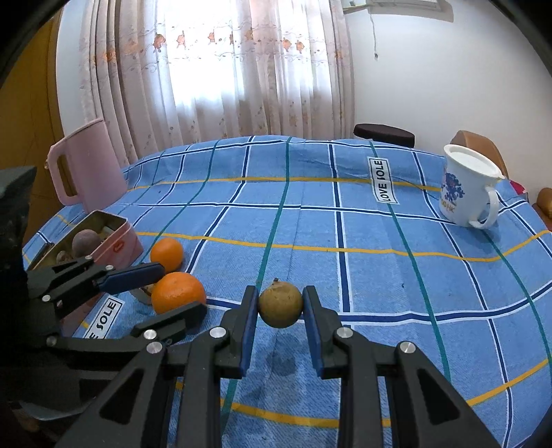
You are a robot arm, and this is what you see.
camera depth of the small brownish-yellow round fruit (centimeters) = 10.7
the small brownish-yellow round fruit breadth (centimeters) = 2.5
